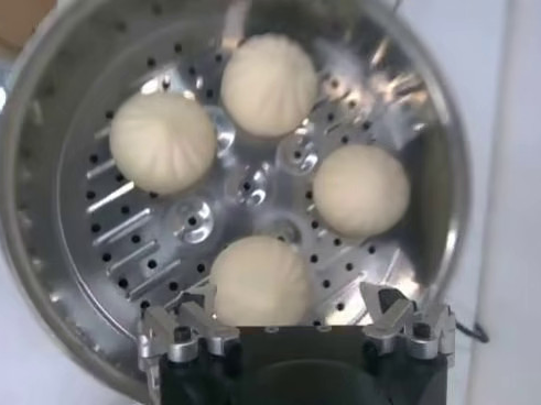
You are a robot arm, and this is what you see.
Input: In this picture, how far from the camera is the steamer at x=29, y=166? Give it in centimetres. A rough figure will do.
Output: 23
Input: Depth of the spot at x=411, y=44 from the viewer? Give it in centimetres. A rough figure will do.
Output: 26
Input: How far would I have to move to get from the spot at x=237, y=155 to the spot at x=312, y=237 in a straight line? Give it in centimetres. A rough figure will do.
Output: 9
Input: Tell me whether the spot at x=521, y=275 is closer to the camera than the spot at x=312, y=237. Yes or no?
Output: no
